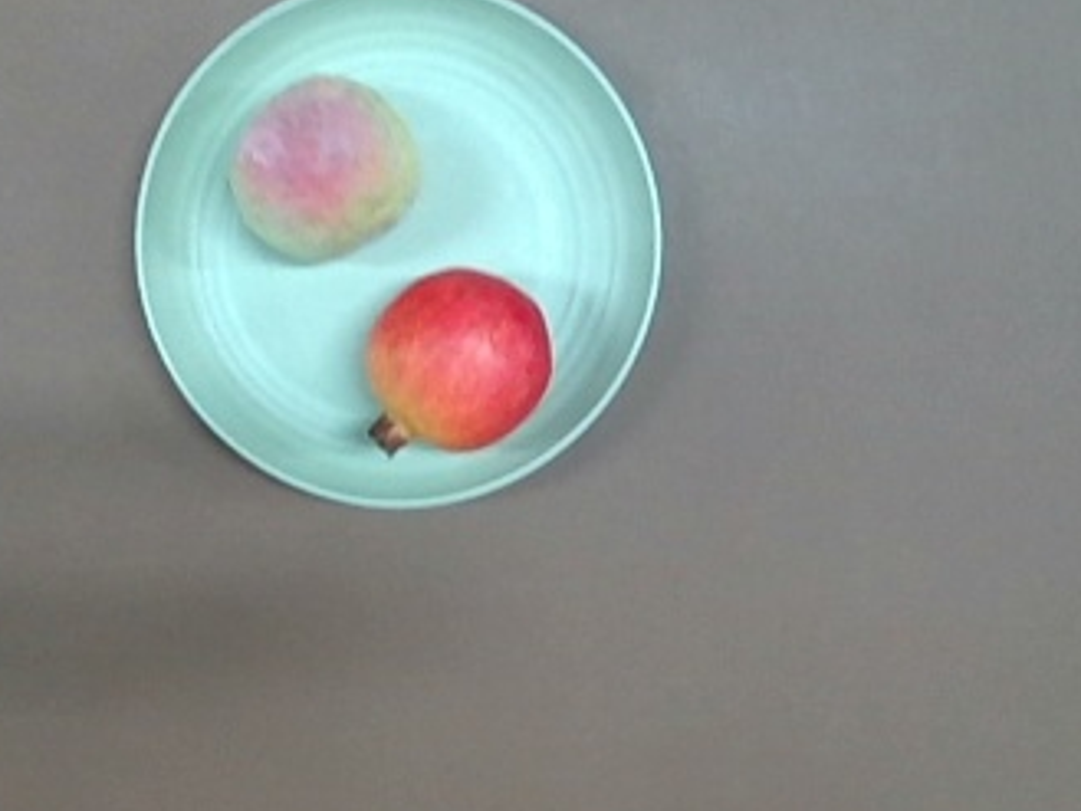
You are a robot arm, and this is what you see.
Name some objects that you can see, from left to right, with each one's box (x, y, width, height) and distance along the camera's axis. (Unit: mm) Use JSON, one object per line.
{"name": "pink peach", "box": [230, 76, 191, 187], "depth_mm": 498}
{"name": "red pomegranate", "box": [365, 269, 187, 187], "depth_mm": 504}

